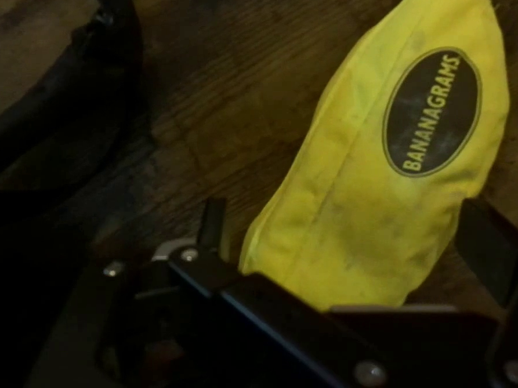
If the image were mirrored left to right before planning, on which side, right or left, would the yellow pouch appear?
Left.
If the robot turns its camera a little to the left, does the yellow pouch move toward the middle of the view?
No.
